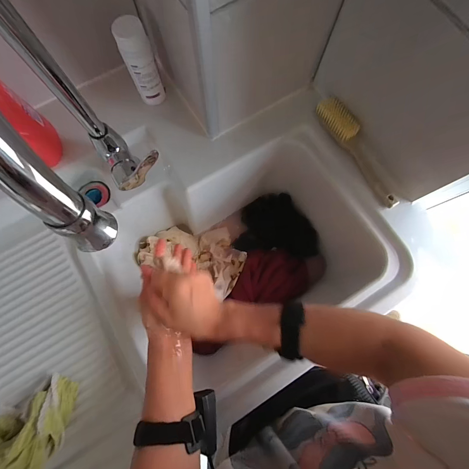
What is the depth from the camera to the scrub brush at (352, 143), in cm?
46.2
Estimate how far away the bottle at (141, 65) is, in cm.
43.0
